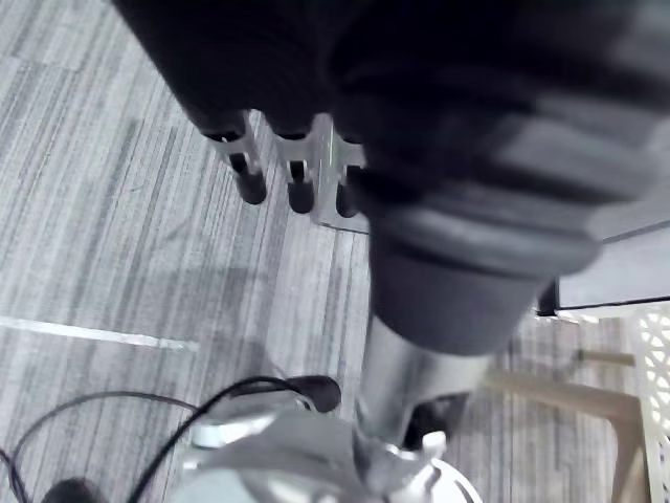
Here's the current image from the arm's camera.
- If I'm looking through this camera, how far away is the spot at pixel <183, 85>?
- Approximately 65 millimetres
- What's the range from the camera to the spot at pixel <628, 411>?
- Approximately 288 millimetres
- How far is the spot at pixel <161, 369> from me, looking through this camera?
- Approximately 510 millimetres
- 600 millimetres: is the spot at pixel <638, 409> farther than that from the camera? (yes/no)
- No
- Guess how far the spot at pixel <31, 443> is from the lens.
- Approximately 458 millimetres
